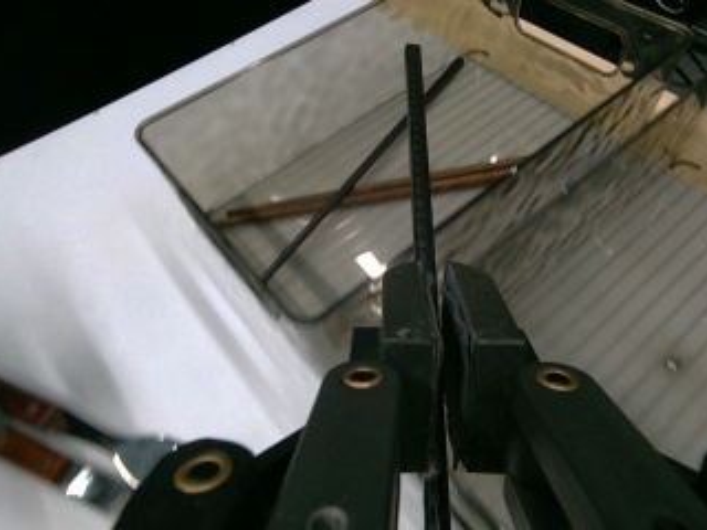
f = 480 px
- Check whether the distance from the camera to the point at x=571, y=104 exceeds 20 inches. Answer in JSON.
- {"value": false}
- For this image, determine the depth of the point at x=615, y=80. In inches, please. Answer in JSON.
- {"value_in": 11.5}
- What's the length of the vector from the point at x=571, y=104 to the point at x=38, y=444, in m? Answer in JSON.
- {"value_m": 0.368}
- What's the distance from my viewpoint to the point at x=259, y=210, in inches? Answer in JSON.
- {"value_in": 11.9}
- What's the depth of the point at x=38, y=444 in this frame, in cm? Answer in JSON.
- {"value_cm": 23.7}
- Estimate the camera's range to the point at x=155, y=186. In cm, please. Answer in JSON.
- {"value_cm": 33.6}
